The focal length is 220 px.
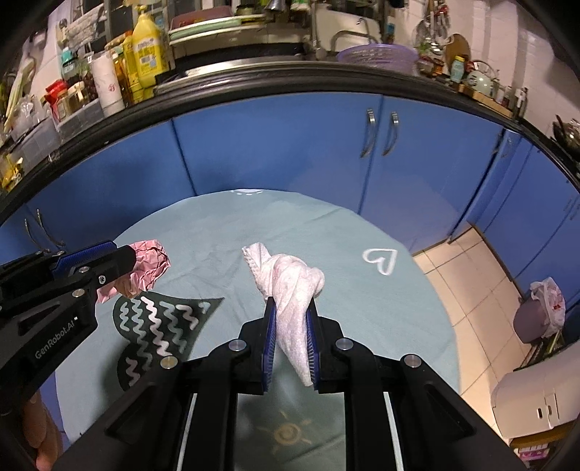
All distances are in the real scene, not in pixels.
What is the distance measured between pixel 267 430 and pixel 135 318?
20.1 centimetres

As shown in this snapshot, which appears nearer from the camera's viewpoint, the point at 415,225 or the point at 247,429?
the point at 247,429

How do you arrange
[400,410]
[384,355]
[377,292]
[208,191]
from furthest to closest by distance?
[208,191]
[377,292]
[384,355]
[400,410]

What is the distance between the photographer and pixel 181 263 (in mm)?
270

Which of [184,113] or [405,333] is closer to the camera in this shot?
[405,333]

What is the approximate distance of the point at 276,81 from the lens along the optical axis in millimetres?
264

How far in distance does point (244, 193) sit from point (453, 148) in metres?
0.626

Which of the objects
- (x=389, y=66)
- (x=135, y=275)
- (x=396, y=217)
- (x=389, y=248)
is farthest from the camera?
(x=396, y=217)

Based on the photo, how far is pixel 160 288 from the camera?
9.68 inches

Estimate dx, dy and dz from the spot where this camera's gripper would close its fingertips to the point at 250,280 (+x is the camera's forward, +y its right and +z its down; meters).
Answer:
(0.123, -0.046, 0.003)

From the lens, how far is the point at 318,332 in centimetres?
8.8

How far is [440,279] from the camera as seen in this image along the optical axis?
2.984 ft

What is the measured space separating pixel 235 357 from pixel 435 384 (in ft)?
0.231

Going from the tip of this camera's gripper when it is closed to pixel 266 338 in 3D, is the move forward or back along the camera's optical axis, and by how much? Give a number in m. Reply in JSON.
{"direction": "back", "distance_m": 0.045}

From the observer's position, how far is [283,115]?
313 mm

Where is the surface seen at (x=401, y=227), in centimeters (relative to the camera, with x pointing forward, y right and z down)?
(72.5, 39.8, -6.7)

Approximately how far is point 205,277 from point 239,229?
8.5 cm

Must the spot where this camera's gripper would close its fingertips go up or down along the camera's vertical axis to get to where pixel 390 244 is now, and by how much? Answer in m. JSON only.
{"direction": "up", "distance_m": 0.039}

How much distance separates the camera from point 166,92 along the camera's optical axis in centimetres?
23.1

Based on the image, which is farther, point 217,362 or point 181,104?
point 181,104

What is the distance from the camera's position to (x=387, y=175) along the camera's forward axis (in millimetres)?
497

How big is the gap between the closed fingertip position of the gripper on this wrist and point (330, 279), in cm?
13.3

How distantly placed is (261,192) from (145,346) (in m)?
0.287

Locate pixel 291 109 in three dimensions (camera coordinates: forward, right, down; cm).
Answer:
(30.9, 0.3, -22.0)

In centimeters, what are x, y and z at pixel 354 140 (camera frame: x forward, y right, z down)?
(39.3, 12.8, -20.9)

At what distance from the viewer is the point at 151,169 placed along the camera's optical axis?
0.971 feet

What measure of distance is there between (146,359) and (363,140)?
19.92 inches
